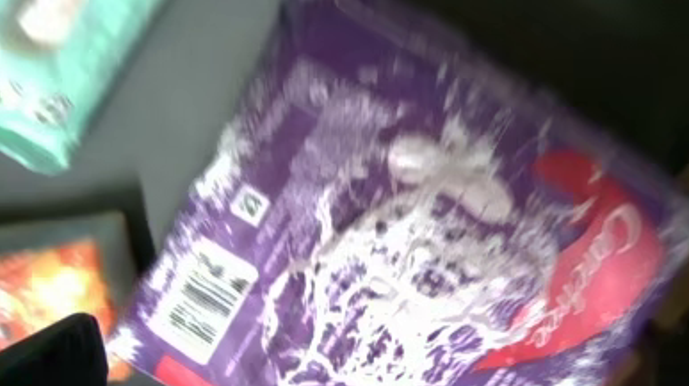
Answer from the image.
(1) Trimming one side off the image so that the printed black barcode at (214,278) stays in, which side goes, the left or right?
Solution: Right
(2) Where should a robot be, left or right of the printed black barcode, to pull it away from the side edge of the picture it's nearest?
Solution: Right
